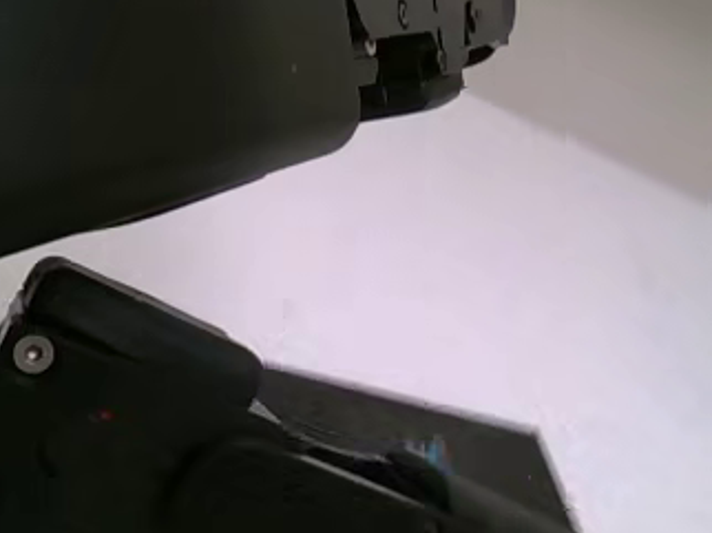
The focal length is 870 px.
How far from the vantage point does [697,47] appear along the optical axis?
50.6 cm

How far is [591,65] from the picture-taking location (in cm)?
52.2

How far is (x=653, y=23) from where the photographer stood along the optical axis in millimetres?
506

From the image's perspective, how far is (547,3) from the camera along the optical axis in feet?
1.68
